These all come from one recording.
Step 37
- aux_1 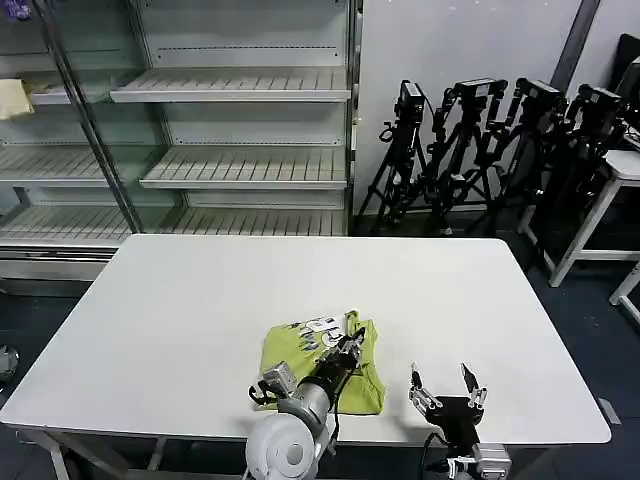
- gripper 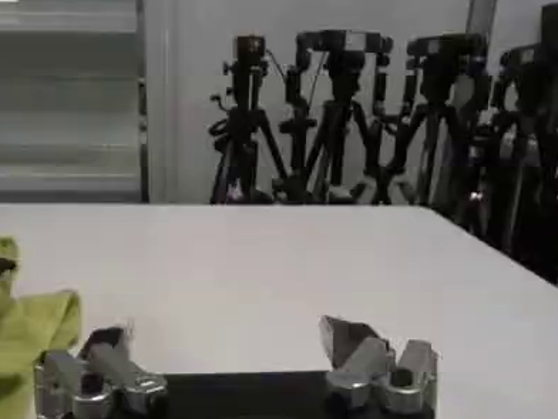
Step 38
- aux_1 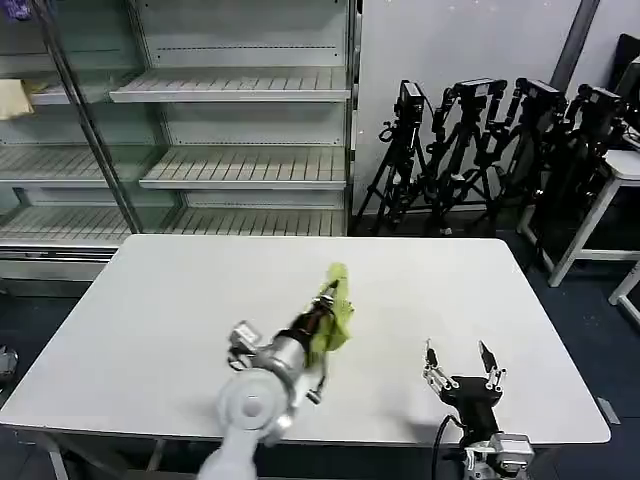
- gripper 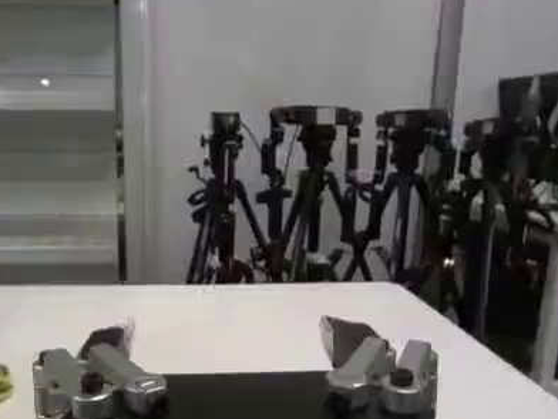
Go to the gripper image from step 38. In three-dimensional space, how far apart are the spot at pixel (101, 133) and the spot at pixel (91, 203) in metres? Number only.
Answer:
0.22
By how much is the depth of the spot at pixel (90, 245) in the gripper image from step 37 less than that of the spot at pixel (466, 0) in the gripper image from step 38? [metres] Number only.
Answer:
1.31
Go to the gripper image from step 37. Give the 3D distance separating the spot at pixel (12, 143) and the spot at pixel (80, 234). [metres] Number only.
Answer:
1.06
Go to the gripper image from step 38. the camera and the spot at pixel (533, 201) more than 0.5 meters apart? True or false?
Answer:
True.
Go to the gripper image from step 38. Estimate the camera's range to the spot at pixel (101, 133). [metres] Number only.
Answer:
1.42
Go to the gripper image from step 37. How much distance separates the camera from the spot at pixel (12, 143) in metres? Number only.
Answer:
1.39
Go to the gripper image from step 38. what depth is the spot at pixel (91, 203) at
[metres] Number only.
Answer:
1.44
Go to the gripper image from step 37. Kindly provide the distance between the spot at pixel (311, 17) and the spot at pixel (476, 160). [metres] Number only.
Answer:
0.76
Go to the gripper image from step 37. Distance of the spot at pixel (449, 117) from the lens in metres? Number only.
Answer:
1.35
